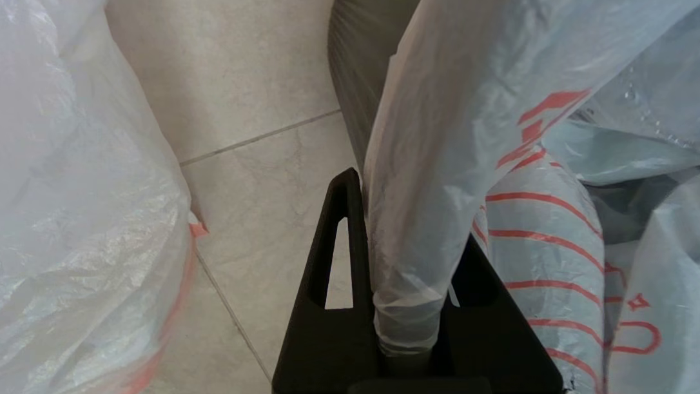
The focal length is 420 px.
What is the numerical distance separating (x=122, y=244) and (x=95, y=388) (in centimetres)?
9.0

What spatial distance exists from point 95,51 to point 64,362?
17.3cm

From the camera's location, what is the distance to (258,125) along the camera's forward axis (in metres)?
0.340

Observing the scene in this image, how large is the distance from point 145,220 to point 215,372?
0.244 m

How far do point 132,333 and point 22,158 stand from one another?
11.7 centimetres

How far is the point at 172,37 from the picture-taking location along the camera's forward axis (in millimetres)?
304

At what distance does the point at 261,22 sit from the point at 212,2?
37 millimetres

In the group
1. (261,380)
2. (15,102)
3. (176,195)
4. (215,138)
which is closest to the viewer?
(15,102)

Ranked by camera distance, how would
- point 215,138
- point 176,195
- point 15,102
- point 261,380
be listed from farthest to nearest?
point 261,380
point 215,138
point 176,195
point 15,102

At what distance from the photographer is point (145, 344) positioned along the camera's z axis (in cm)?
26.0

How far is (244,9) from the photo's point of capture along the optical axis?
0.310 m

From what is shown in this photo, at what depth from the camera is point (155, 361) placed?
270 mm

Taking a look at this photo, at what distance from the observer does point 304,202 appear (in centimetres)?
36.5

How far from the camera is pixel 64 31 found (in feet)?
0.594

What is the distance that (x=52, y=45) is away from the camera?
181 mm

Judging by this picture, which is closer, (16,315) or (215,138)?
(16,315)

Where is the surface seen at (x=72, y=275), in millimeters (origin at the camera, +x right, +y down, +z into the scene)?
(-154, 44, 228)

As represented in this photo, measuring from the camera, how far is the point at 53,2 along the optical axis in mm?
177

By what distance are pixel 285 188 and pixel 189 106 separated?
0.100 meters

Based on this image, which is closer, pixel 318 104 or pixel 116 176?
pixel 116 176

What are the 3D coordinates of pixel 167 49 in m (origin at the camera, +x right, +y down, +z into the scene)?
(-0.134, -0.109, 0.305)

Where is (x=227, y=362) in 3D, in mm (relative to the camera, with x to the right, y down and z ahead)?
(-123, 166, 415)

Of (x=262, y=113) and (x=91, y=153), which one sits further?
(x=262, y=113)
